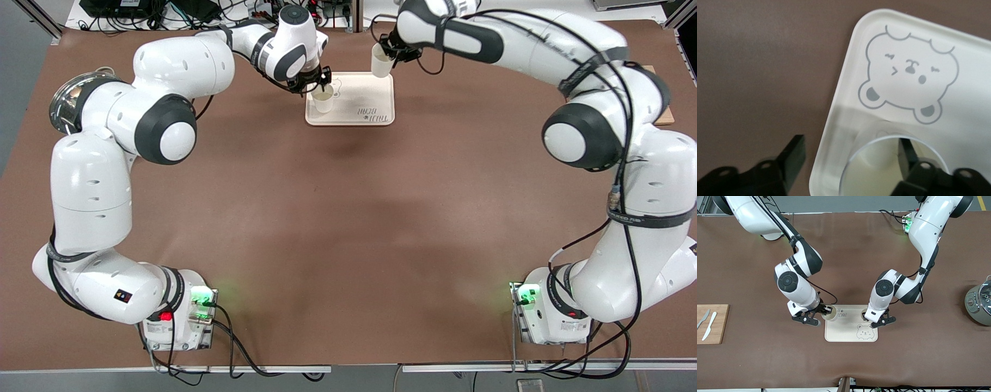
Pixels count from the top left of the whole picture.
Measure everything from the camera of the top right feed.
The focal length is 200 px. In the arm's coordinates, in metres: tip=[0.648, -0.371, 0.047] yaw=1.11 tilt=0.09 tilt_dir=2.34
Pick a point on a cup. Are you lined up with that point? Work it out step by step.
Cup: pixel (875, 170)
Spot straight below the gripper: (851, 149)
Offset right in the picture ≈ 0.023 m
Offset up in the picture ≈ -0.038 m
Picture right, in the arm's axes = (cos(yaw), sin(yaw)) = (cos(1.11), sin(1.11)) = (0.445, 0.896)
Picture up, in the arm's axes = (-sin(yaw), cos(yaw)) = (-0.896, 0.445)
Move = offset right * picture right + offset up * picture up = 0.023 * (0.445, 0.896) + (-0.038) * (-0.896, 0.445) = (0.044, 0.004) m
Goal = tip + move = (0.648, -0.371) + (0.044, 0.004) = (0.692, -0.367) m
Distance to move = sqrt(0.044^2 + 0.004^2) = 0.044 m
Lined up (within 0.02 m)? 0.044 >= 0.02, so no
